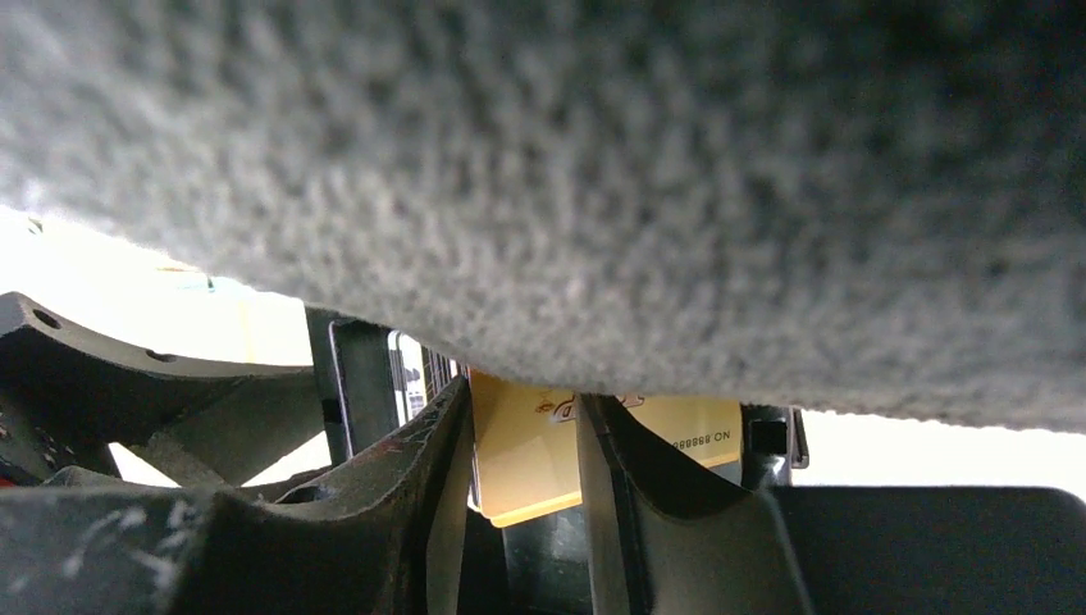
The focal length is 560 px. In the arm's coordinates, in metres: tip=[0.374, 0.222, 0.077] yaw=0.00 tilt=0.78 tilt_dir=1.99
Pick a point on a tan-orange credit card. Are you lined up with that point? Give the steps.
Tan-orange credit card: pixel (525, 429)
Where the gripper would land if lowered straight down: (528, 387)
Gap right in the image ~ 0.001 m
Gap up in the image ~ -0.009 m
Image right, in the arm's axes = (cos(yaw), sin(yaw)) = (cos(0.00), sin(0.00)) = (1.000, 0.000)
Image up, in the arm's axes = (-sin(yaw), cos(yaw)) = (0.000, 1.000)
Move = gap right * image right + gap up * image up = 0.001 * (1.000, 0.000) + (-0.009) * (0.000, 1.000) = (0.001, -0.009) m
Goal = tip + move = (0.374, 0.222) + (0.001, -0.009) = (0.375, 0.213) m
Length of the move = sqrt(0.001**2 + (-0.009)**2) = 0.009 m
Lined up (within 0.02 m)? 0.009 < 0.02, so yes
